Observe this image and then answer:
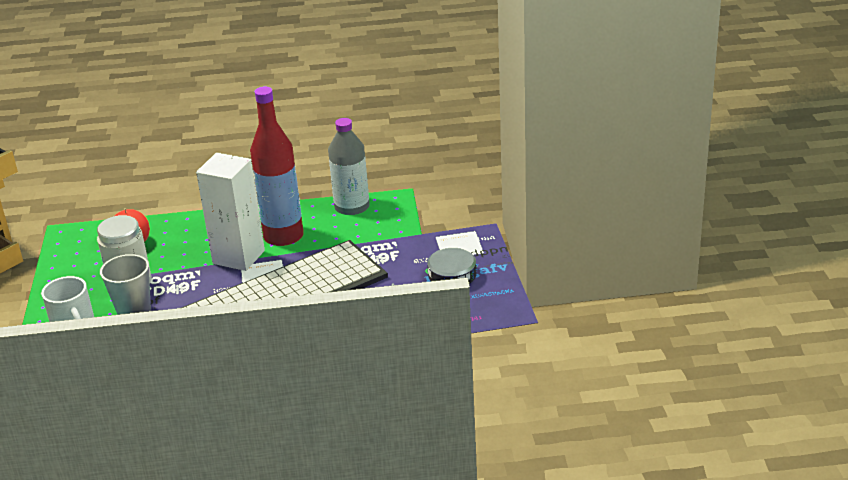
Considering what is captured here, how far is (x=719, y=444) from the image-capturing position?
9.867 feet

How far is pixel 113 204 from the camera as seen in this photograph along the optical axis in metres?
4.040

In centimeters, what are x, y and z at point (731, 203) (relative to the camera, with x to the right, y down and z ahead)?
(93.2, -11.1, 385.6)

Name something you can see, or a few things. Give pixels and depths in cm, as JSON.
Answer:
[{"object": "bottle", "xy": [348, 170], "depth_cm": 235.9}, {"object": "cup", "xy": [128, 283], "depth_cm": 211.3}]

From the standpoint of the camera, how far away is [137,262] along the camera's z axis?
85.64 inches

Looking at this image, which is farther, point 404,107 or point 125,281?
point 404,107

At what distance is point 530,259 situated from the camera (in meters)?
3.388

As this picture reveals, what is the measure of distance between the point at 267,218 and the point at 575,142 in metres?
1.128

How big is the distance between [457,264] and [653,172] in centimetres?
121.9

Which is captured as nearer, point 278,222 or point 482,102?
point 278,222

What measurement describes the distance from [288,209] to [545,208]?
114.6 cm

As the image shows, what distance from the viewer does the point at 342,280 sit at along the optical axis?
221.0 centimetres

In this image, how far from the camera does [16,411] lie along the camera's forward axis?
164.1cm

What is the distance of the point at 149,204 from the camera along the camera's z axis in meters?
4.028

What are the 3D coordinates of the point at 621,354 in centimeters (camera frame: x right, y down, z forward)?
(51.2, 29.7, 329.8)

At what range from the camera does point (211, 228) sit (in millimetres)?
2254

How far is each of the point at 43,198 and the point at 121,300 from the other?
6.878 feet
